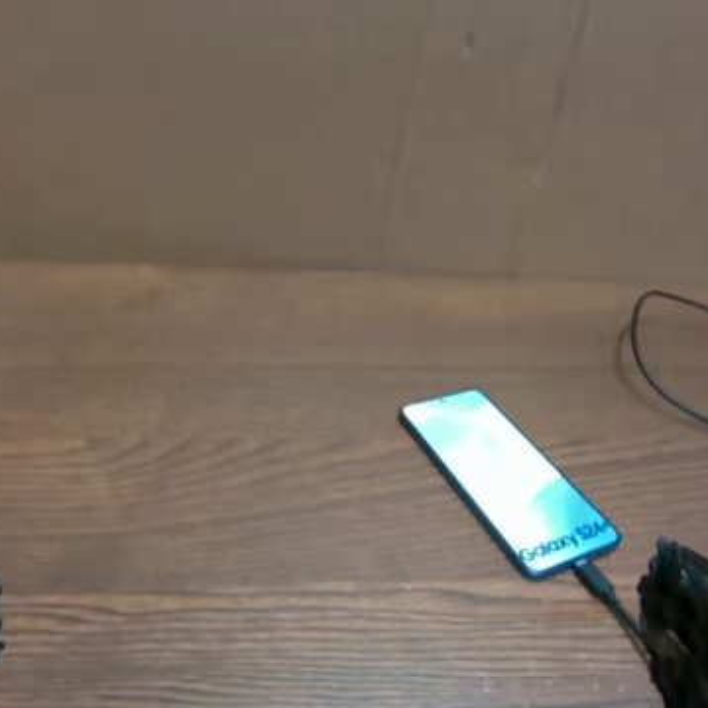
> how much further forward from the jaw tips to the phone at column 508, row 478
27.9 cm.
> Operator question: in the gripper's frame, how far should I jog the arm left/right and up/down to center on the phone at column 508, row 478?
Right 13.9 cm, down 19.2 cm.
